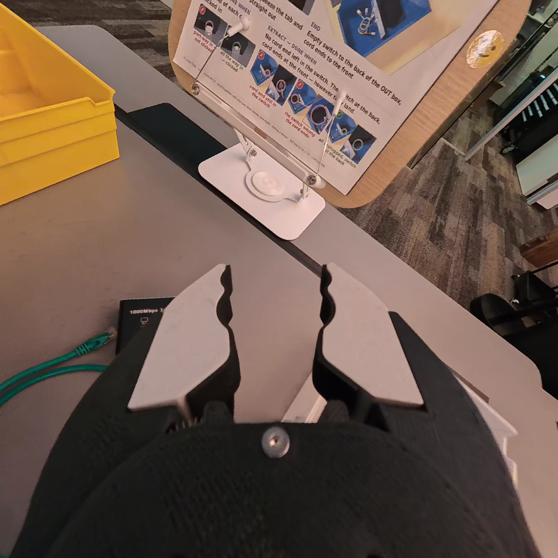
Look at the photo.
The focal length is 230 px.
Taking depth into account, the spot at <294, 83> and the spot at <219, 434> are 34 centimeters apart.
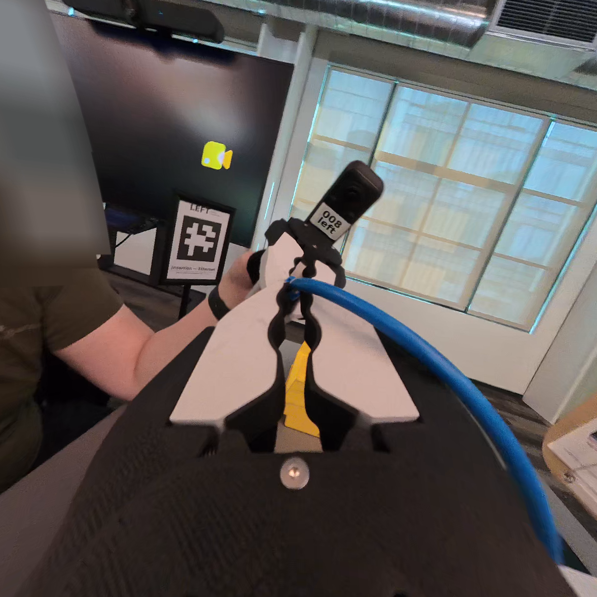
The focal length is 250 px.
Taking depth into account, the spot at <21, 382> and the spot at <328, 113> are 324 centimeters apart.
